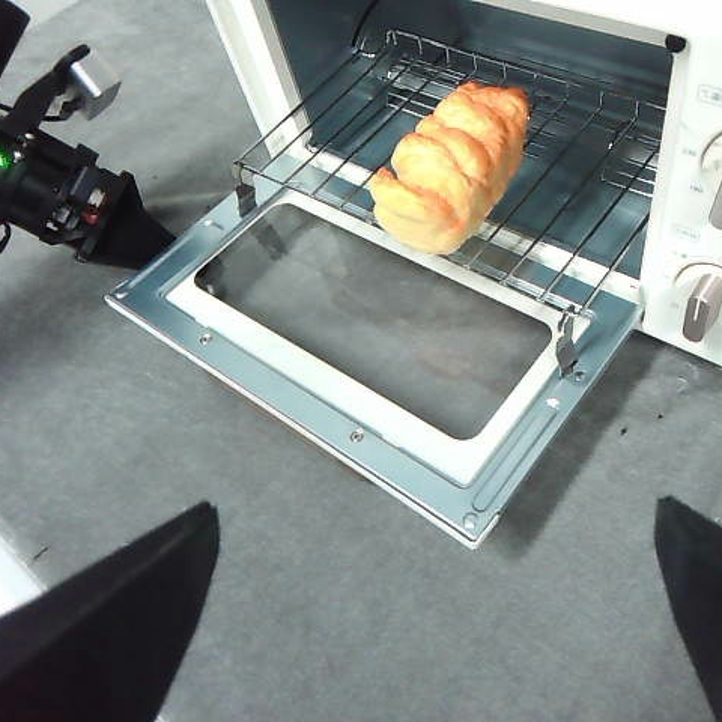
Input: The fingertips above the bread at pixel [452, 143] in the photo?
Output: No.
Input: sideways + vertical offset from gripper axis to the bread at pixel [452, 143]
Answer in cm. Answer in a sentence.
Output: Go 0.8 cm to the right and 4.9 cm up.
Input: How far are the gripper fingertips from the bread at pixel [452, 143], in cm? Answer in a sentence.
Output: It measures 26.6 cm.
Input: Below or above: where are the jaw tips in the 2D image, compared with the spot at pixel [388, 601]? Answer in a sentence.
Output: In the 2D image, the jaw tips are above the spot at pixel [388, 601].
